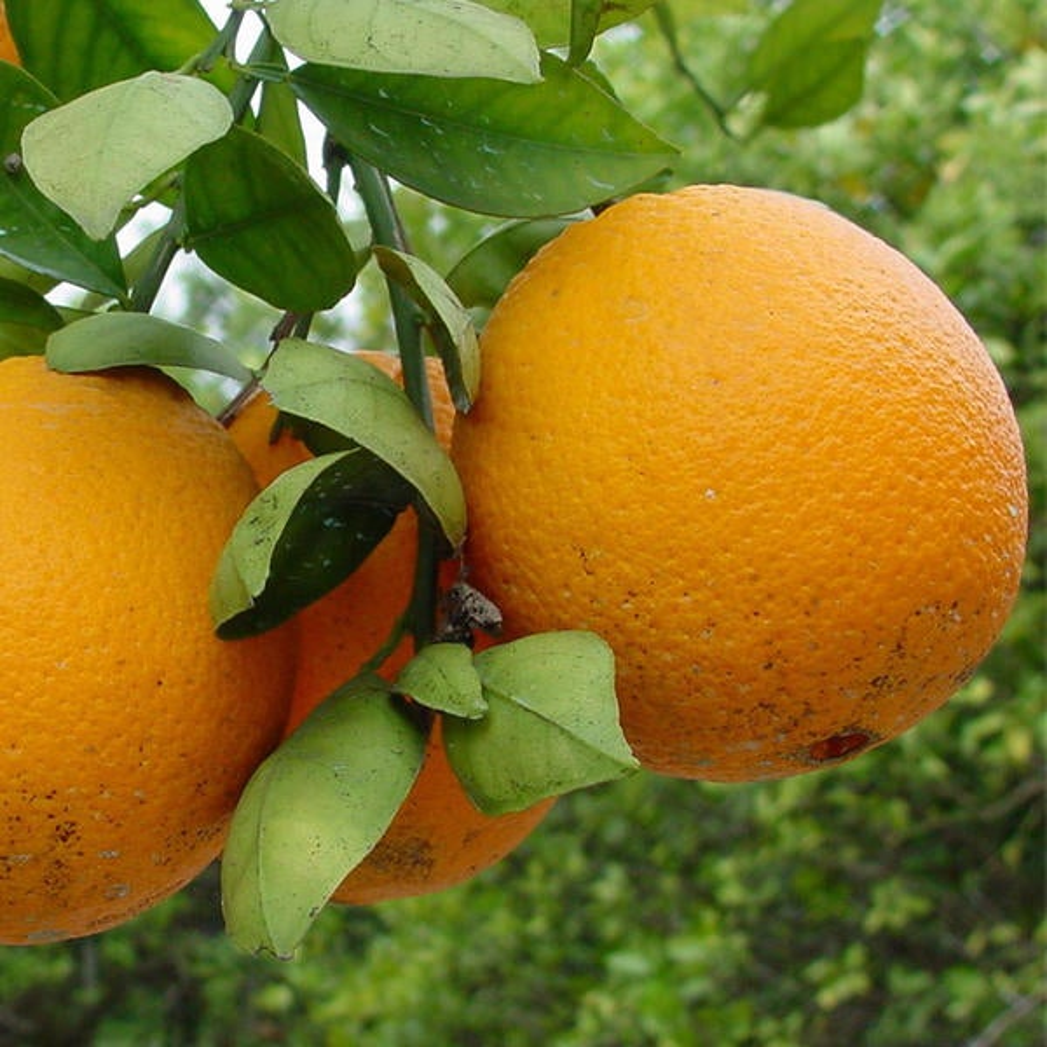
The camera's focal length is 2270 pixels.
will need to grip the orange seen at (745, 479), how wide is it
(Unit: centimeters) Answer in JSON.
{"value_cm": 8.0}

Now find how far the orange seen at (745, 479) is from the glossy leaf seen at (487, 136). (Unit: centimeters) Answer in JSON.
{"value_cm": 6.4}

